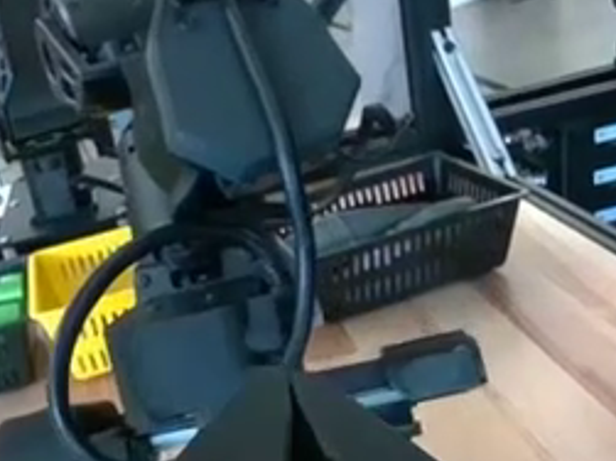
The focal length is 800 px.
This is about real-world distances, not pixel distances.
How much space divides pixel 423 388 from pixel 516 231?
34.2cm

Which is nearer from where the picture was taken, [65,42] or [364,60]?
[65,42]

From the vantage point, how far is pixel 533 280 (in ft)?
1.73

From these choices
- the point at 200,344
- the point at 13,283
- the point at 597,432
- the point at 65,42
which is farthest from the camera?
the point at 13,283

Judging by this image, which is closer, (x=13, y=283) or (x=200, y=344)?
(x=200, y=344)

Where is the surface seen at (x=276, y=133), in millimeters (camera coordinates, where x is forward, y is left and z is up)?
(237, 10, 28)

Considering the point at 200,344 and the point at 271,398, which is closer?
the point at 271,398

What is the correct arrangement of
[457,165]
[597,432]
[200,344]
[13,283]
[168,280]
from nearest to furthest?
[200,344] < [168,280] < [597,432] < [13,283] < [457,165]

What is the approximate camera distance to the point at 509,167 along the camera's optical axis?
2.289 ft

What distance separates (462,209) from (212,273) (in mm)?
276

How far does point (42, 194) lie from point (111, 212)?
0.211 ft

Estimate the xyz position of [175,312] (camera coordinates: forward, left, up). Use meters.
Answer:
(0.250, 0.043, -0.026)

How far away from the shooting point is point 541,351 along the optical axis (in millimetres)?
451

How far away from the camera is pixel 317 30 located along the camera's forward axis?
0.26 m

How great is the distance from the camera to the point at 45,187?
2.317 ft

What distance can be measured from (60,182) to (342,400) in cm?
65.6

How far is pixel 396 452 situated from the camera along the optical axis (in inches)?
3.16

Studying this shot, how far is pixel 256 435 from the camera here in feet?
0.27

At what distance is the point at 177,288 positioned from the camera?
278 mm

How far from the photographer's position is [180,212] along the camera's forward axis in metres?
0.27

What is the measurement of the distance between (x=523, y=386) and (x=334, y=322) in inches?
5.20

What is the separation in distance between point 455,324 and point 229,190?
0.866 ft

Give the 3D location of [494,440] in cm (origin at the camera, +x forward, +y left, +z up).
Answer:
(38.6, -8.8, -10.0)
